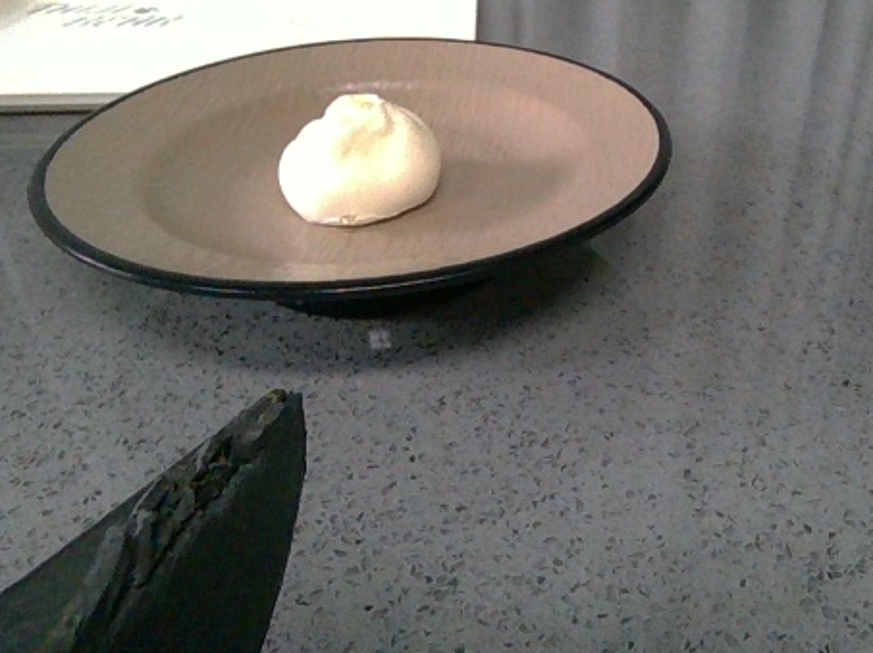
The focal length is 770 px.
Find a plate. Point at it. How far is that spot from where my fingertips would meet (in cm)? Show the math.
Where the fingertips would meet: at (598, 414), depth ≈ 10.0 cm
Plate: at (158, 189), depth ≈ 27.1 cm
Ahead = object depth - fingertip depth = 27.1 - 10.0 = 17.1 cm
Right of the fingertips ≈ -14.3 cm
Down from the fingertips ≈ -4.1 cm
Straight-line distance = √(ahead² + right² + down²) = √(17.1² + (-14.3)² + (-4.1)²) = 22.7 cm
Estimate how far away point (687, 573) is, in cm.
18.0
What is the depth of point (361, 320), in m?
0.26
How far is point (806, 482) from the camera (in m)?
0.20
